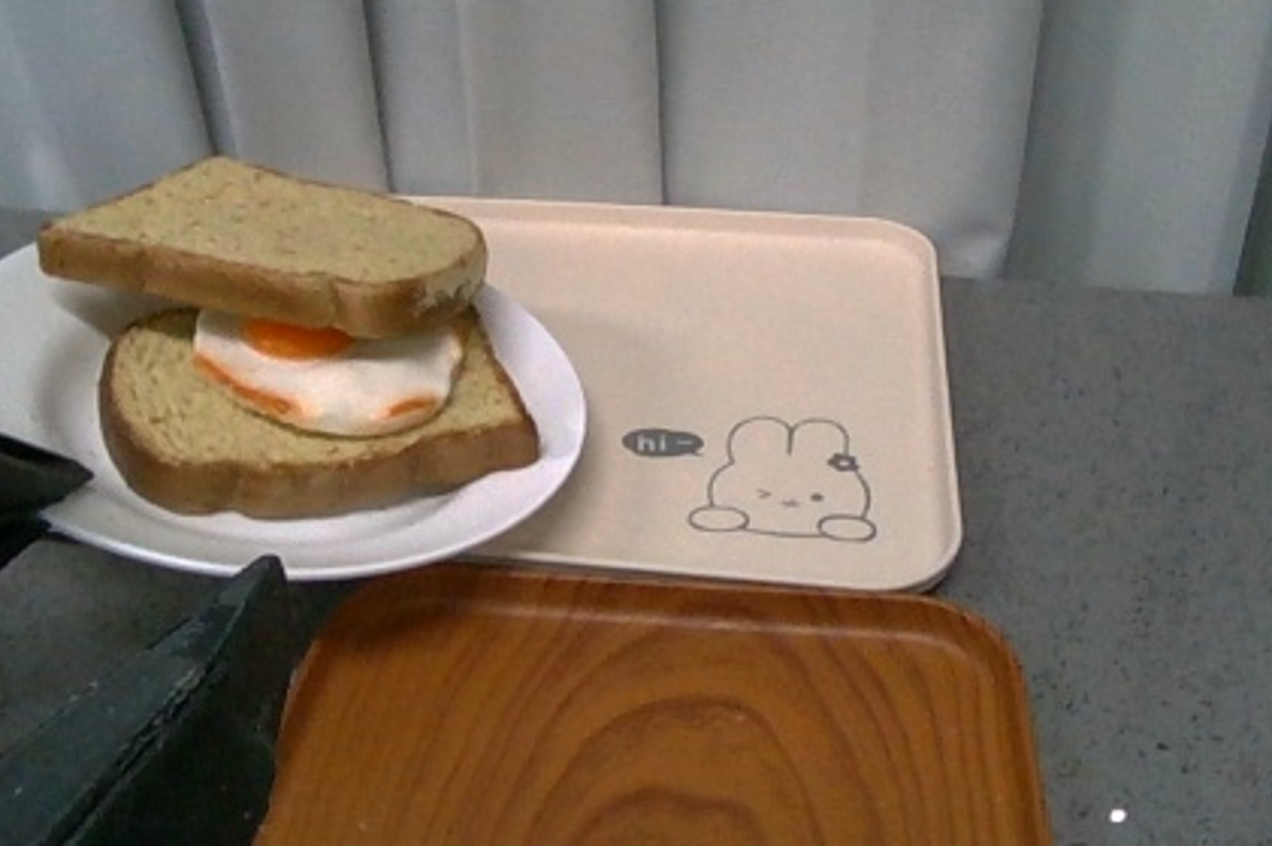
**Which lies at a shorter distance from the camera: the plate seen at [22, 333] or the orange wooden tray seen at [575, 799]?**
orange wooden tray

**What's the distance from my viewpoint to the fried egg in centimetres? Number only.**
41.7

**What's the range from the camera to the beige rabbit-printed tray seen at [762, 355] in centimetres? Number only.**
53.2

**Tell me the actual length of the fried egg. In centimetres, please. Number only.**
8.7

